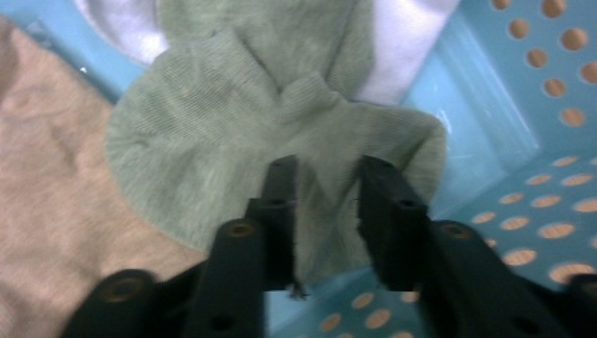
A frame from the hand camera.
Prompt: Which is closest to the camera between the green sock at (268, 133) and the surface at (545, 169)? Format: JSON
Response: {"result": "green sock at (268, 133)"}

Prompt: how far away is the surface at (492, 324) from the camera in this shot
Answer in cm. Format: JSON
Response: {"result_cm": 4.5}

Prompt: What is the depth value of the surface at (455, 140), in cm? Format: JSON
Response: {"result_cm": 14.8}

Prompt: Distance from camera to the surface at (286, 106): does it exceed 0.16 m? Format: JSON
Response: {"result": false}

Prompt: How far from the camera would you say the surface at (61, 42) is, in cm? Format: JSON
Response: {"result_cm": 13.4}

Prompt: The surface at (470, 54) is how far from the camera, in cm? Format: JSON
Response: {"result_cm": 15.1}

